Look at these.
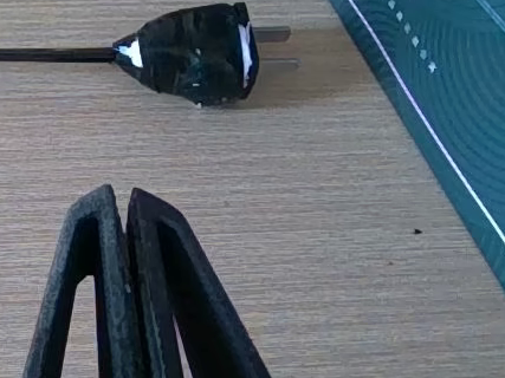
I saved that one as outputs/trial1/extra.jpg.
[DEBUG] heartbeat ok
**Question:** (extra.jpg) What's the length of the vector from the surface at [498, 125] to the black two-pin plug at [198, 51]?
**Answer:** 9.8 cm

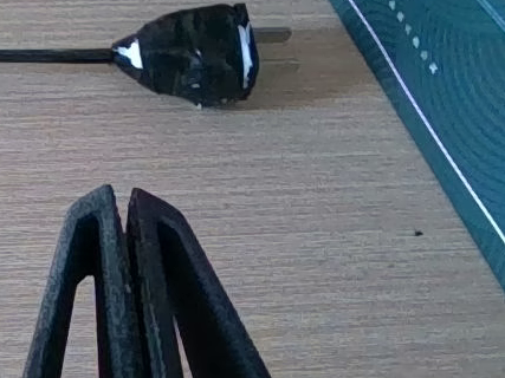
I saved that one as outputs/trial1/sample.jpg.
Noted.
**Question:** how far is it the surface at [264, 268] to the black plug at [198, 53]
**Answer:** 7.5 cm

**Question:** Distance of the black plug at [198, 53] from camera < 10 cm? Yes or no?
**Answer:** No

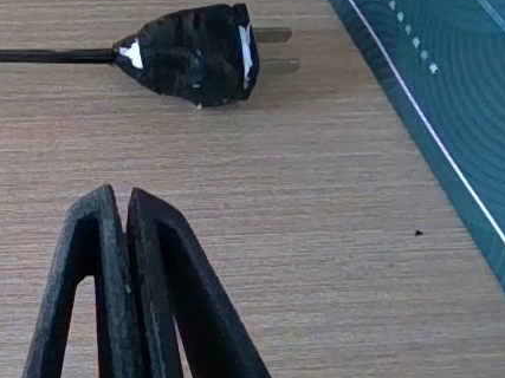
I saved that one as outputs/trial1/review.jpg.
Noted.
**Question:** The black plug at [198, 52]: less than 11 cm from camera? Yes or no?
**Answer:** No

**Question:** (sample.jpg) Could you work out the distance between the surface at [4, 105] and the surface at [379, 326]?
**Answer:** 14.4 cm

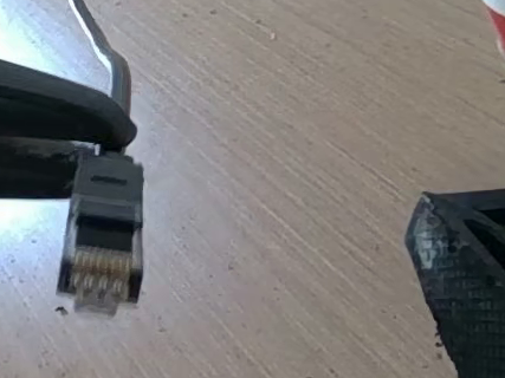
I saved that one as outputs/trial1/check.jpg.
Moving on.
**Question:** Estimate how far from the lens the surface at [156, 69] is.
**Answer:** 43.1 cm

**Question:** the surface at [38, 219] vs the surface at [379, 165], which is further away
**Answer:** The surface at [38, 219]

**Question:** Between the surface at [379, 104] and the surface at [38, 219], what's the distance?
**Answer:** 20.0 cm

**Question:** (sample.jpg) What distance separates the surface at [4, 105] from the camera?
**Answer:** 25.5 cm

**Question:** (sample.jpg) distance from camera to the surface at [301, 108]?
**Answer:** 29.1 cm

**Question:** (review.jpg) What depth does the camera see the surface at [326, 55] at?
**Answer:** 30.7 cm

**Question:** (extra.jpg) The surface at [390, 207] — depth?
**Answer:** 28.3 cm

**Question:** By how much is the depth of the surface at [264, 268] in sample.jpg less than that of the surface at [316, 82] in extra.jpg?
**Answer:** 4.5 cm

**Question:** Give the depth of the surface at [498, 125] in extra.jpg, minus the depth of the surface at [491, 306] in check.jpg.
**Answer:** 16.7 cm

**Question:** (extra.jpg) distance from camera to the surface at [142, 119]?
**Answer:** 26.9 cm

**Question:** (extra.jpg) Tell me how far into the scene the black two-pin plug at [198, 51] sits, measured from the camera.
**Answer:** 26.3 cm

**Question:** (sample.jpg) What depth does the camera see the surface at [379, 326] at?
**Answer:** 25.8 cm

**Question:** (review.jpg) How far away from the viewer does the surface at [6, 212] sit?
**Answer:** 23.6 cm

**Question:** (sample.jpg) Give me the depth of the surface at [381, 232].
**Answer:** 27.6 cm

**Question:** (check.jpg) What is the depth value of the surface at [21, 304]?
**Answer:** 41.5 cm

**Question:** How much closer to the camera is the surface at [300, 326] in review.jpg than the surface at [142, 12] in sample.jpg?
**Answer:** 4.0 cm

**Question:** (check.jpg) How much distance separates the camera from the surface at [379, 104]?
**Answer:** 35.6 cm

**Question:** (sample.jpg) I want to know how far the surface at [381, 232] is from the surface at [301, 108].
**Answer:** 5.3 cm

